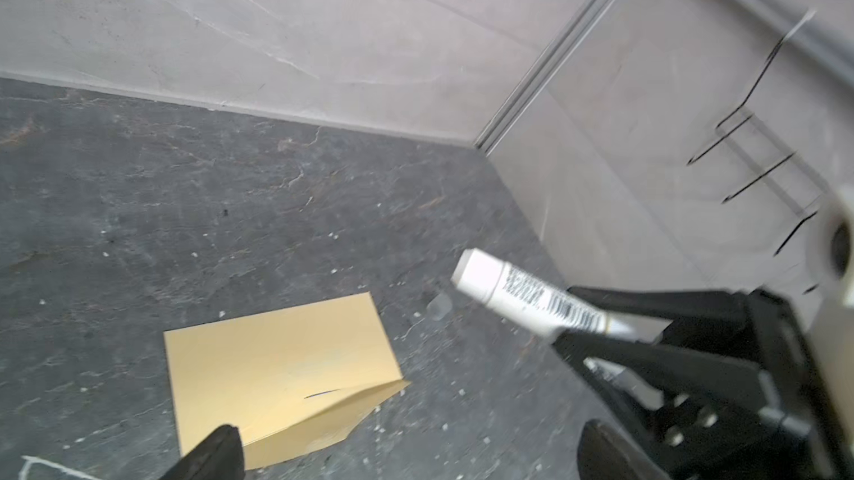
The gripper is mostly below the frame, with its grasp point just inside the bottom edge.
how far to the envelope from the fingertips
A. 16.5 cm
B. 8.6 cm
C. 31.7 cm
C.
